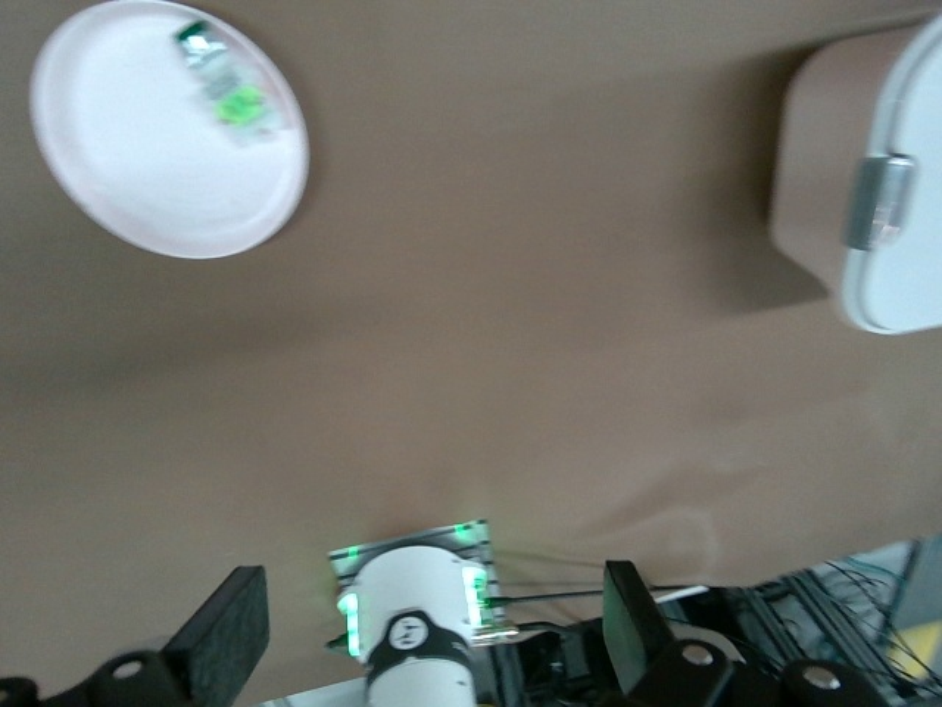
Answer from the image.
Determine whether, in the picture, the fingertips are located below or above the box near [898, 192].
Below
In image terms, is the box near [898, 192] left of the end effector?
No
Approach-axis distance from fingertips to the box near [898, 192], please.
24.7 centimeters
